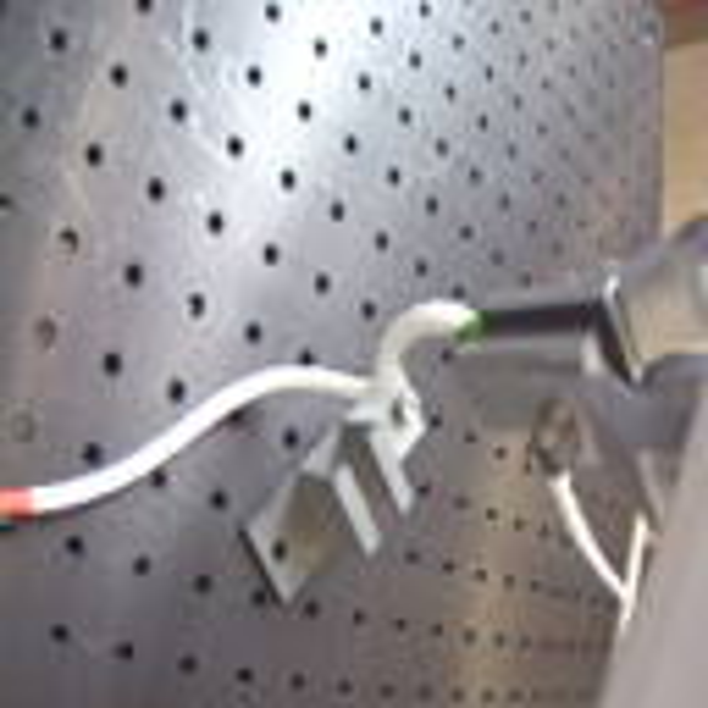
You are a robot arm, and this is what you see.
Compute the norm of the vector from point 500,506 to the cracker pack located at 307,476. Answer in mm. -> I can't see the cracker pack here.
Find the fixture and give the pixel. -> 340,483
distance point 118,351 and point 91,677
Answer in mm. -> About 86mm apart.
